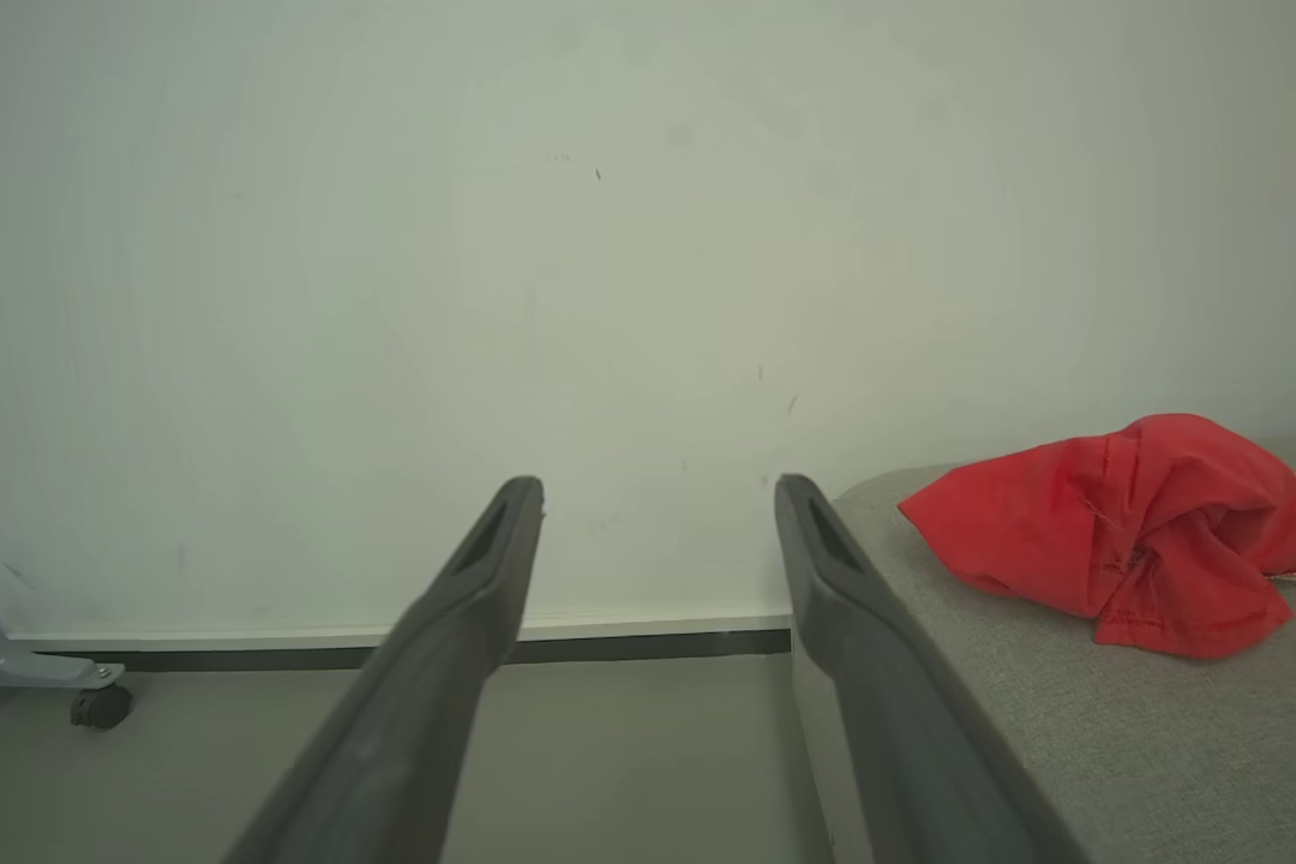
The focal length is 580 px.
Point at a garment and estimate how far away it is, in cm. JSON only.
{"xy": [1121, 534], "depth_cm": 28.1}
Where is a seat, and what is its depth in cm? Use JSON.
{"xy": [1229, 744], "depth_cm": 23.6}
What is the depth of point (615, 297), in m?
0.578
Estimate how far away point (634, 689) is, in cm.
72.8
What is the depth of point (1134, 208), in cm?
52.6
